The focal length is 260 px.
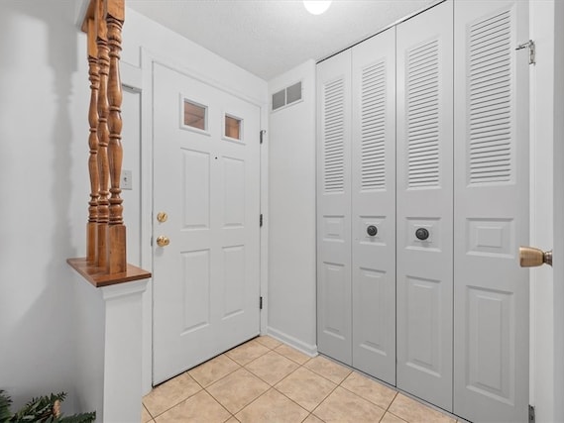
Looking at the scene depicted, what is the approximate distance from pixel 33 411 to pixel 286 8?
93.1 inches

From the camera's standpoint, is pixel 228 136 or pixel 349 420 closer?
pixel 349 420

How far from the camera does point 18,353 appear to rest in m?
1.24

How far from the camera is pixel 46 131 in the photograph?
130cm

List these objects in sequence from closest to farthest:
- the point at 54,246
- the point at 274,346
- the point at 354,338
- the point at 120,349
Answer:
the point at 120,349 < the point at 54,246 < the point at 354,338 < the point at 274,346

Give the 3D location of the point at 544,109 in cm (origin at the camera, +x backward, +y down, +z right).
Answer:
(-79, -31, 79)

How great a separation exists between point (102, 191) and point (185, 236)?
860mm

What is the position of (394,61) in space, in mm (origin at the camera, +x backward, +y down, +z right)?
(-1695, -969, 732)

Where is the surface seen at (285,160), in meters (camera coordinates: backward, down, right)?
(-2.28, -0.44, 0.03)

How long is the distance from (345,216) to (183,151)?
49.6 inches

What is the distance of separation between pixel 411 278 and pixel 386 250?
228 mm

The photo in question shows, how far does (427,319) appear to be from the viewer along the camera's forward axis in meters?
1.56

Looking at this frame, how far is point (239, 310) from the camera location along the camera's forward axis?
2233mm

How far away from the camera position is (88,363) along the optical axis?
1119mm

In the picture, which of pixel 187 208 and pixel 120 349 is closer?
pixel 120 349

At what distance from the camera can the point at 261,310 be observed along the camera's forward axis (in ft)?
7.87

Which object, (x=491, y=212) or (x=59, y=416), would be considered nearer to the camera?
(x=59, y=416)

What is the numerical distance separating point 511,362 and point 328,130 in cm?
175

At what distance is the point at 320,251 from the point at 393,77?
132cm

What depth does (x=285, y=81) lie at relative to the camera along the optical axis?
229cm

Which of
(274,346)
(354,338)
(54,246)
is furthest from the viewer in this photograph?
(274,346)

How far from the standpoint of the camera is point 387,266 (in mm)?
1731

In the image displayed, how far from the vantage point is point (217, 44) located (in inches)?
75.8
